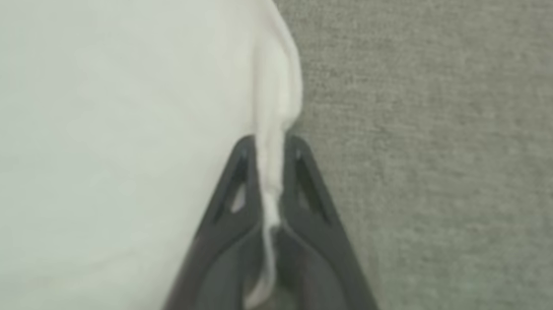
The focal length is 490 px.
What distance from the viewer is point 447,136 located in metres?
0.112

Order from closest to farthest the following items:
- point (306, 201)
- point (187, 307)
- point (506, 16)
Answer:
point (187, 307) → point (306, 201) → point (506, 16)

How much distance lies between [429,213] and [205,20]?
73 millimetres

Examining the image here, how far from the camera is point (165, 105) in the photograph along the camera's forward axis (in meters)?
0.111

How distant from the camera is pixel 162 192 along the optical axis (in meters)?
0.099

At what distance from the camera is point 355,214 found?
100mm

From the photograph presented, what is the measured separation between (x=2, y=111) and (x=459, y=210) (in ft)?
0.338

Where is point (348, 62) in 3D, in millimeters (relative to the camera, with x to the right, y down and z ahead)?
(18, -24, 123)

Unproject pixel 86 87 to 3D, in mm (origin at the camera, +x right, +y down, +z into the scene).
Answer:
(-44, -16, 113)

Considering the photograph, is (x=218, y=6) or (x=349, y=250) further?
(x=218, y=6)

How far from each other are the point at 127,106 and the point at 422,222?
7.0 cm

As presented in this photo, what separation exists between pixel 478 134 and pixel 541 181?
0.017 meters

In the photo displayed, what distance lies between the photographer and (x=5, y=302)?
0.087 metres

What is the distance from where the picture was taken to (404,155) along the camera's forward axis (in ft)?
0.356

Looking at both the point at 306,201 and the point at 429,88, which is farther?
the point at 429,88

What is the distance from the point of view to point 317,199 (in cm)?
8.8

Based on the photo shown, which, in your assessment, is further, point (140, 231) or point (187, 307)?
point (140, 231)

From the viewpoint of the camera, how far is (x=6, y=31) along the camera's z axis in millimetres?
120

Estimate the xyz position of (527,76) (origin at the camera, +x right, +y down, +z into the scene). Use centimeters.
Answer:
(6.5, -2.0, 12.4)

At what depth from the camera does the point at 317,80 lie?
0.393ft

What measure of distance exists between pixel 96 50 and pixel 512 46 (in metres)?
0.108

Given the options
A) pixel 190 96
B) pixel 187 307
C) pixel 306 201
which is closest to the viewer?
pixel 187 307

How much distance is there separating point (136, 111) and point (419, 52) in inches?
2.89
